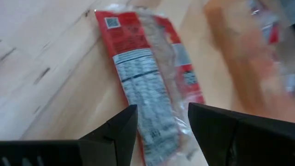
[request] I need the distance from the fingertips to the bag near (x=147, y=87). Round it.
[reply] roughly 0.04 m
